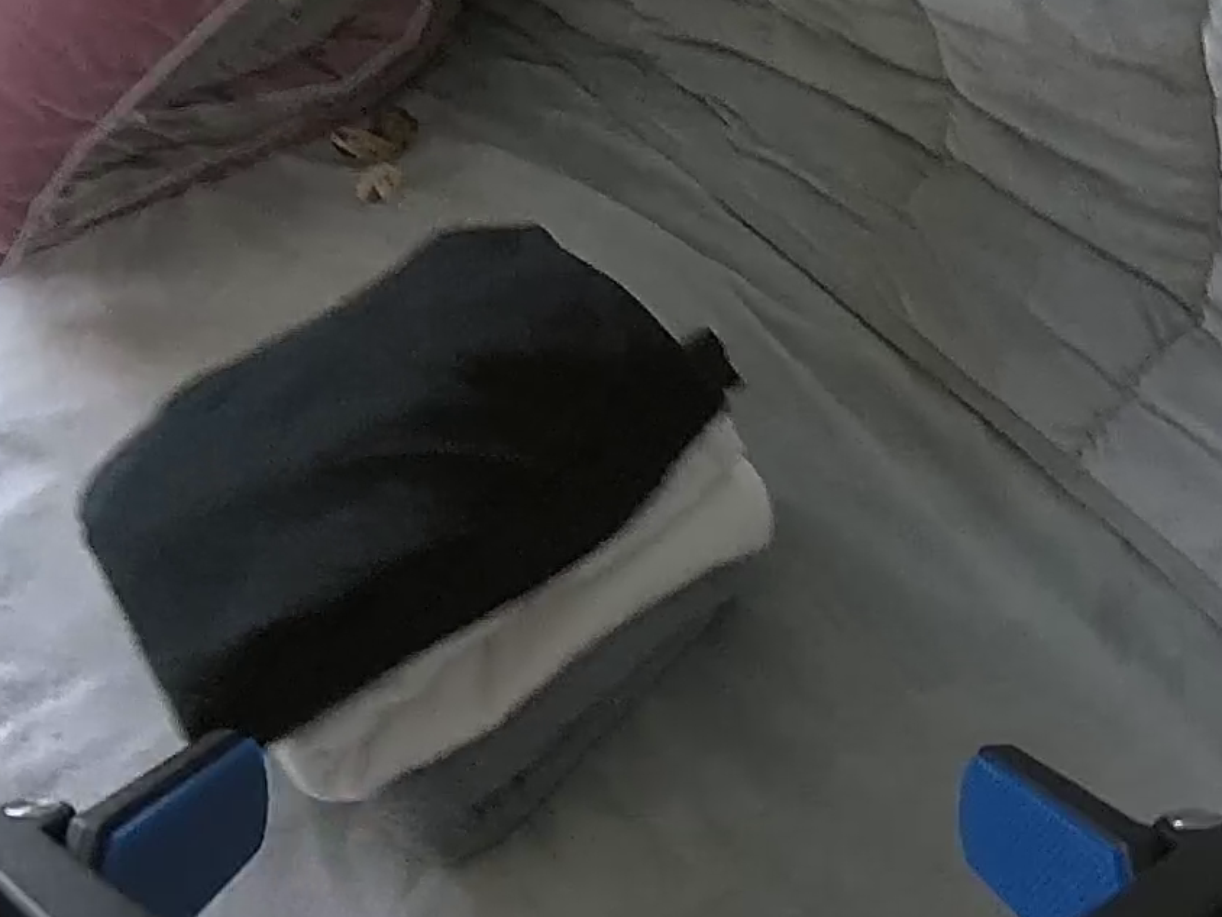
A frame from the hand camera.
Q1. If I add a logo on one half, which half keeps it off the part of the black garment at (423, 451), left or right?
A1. right

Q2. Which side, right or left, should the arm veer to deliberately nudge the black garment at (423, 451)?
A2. left

